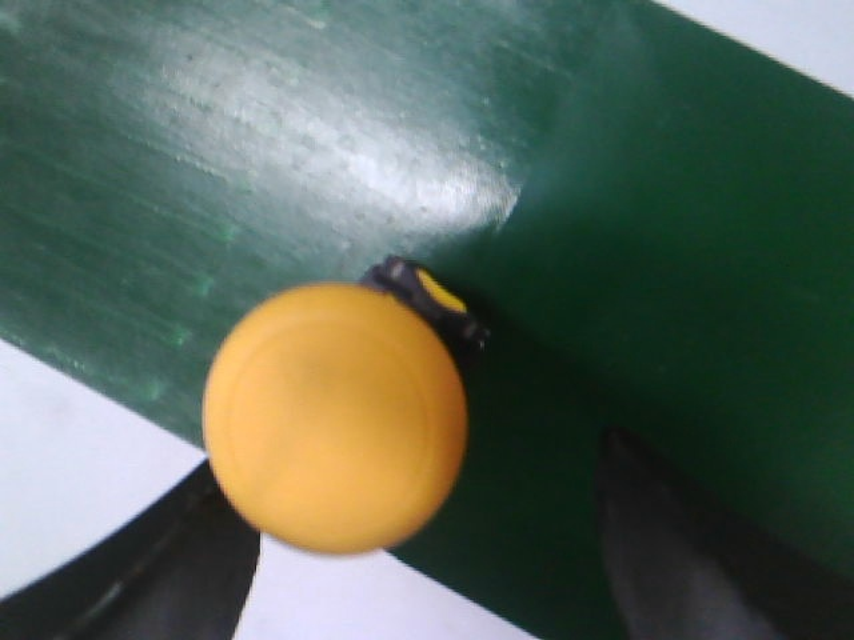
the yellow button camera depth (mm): 77
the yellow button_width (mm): 33
